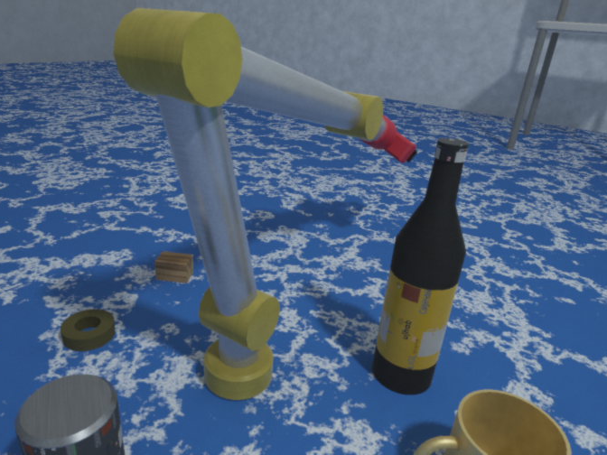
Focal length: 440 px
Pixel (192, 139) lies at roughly 34 centimetres from the camera.
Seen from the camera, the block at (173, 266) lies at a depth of 71 centimetres.
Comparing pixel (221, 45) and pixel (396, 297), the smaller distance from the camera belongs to pixel (221, 45).
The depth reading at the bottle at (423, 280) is 47 centimetres.
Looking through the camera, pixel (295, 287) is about 73 centimetres away.
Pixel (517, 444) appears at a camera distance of 43 centimetres.
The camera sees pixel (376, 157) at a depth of 151 centimetres.
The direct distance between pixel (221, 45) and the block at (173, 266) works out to 46 centimetres.
